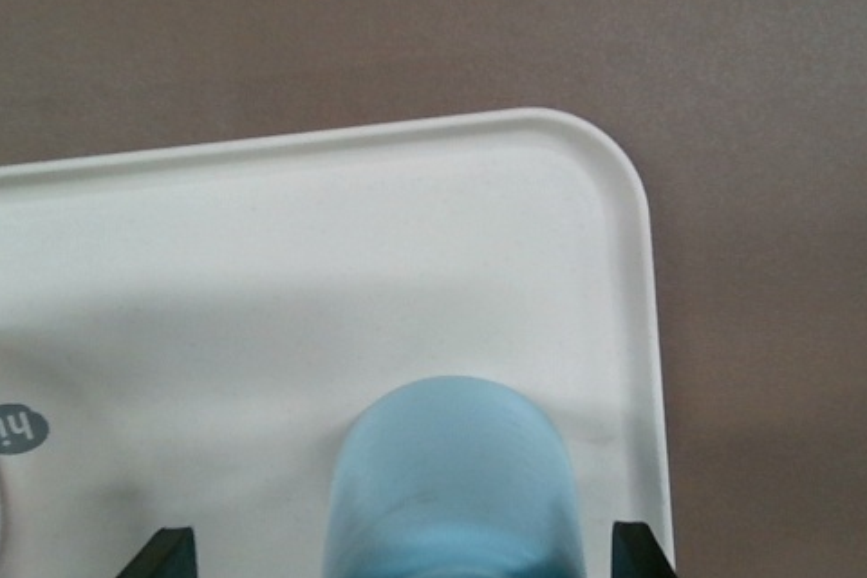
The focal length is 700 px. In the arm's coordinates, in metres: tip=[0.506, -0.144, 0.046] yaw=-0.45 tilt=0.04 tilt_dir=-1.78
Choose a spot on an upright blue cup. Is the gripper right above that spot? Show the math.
Upright blue cup: pixel (456, 546)
Spot straight below the gripper: (407, 537)
Error right in the image: about 0.010 m
Error up in the image: about 0.015 m
Image right, in the arm's axes = (cos(yaw), sin(yaw)) = (cos(-0.45), sin(-0.45)) = (0.900, -0.435)
Image up, in the arm's axes = (-sin(yaw), cos(yaw)) = (0.435, 0.900)
Move = error right * image right + error up * image up = 0.010 * (0.900, -0.435) + 0.015 * (0.435, 0.900) = (0.016, 0.009) m
Goal = tip + move = (0.506, -0.144) + (0.016, 0.009) = (0.522, -0.135) m
Distance to move = sqrt(0.016^2 + 0.009^2) = 0.018 m
Lined up (within 0.02 m)? 0.018 < 0.02, so yes
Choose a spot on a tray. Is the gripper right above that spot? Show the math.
Tray: pixel (465, 212)
Spot straight below the gripper: (407, 537)
Error right in the image: about 0.015 m
Error up in the image: about 0.074 m
Image right, in the arm's axes = (cos(yaw), sin(yaw)) = (cos(-0.45), sin(-0.45)) = (0.900, -0.435)
Image up, in the arm's axes = (-sin(yaw), cos(yaw)) = (0.435, 0.900)
Move = error right * image right + error up * image up = 0.015 * (0.900, -0.435) + 0.074 * (0.435, 0.900) = (0.046, 0.060) m
Goal = tip + move = (0.506, -0.144) + (0.046, 0.060) = (0.552, -0.084) m
Distance to move = sqrt(0.046^2 + 0.060^2) = 0.076 m
Lined up (within 0.02 m)? 0.076 >= 0.02, so no
